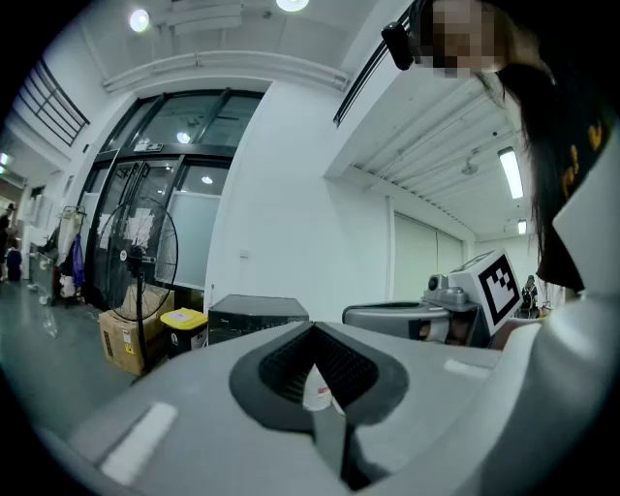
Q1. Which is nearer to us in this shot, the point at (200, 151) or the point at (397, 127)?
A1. The point at (397, 127)

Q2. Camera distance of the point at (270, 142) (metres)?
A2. 1.6 m

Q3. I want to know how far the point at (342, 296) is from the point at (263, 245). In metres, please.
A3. 1.1 m

